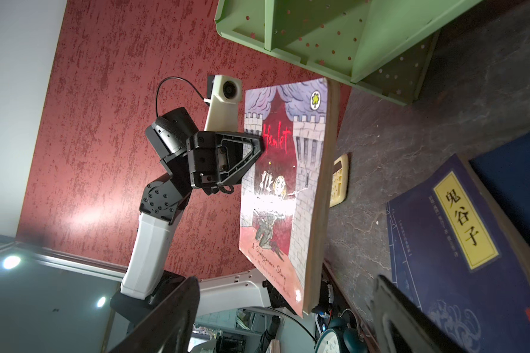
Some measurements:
Q1. Take the blue book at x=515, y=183 as the reference point: in the frame, is the yellow title label up or down from it?
A1. Down.

Q2. hey, quick one: which side does the blue book need to scoot toward to be centred horizontally in the picture?
A2. Left.

Q3. Which way along the left-right axis of the frame is the hand from the yellow title label?
A3. Left.

